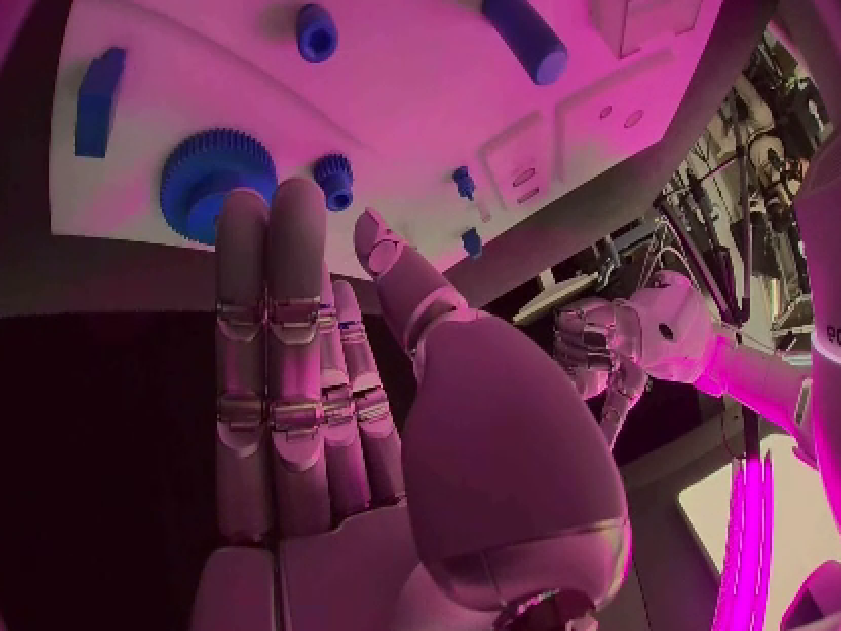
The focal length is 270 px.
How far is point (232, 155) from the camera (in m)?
0.09
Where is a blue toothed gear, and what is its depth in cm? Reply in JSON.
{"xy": [333, 173], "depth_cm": 13.3}
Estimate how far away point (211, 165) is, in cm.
8.8
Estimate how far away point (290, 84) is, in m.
0.09
